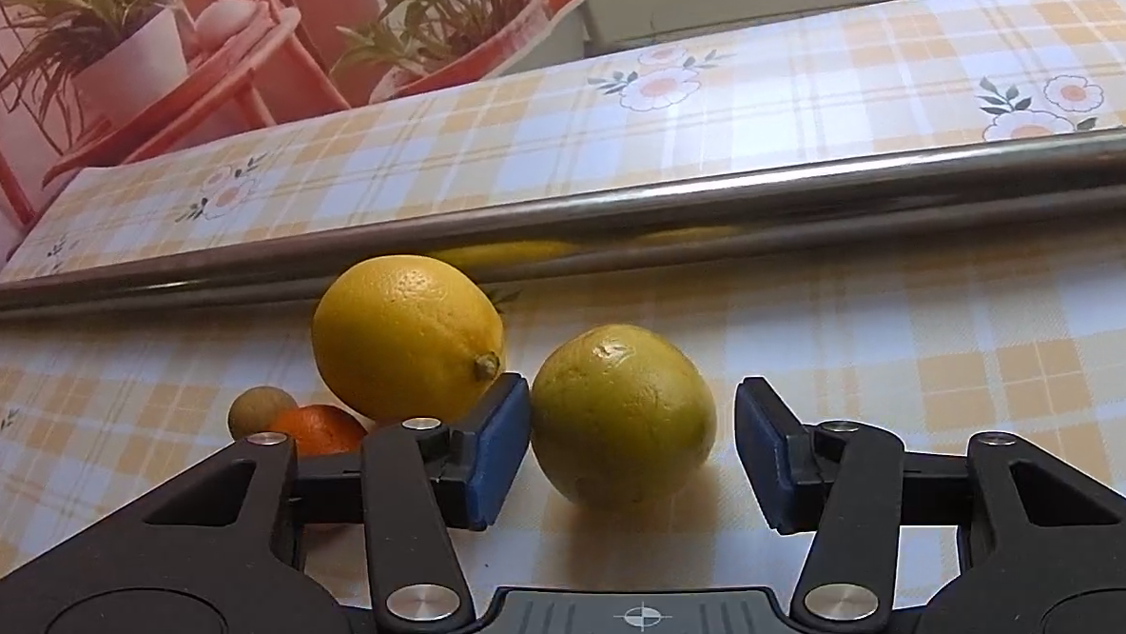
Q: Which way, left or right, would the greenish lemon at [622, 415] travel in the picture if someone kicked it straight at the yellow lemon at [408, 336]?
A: left
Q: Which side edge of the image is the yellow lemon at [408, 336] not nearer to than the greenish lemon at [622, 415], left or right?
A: right
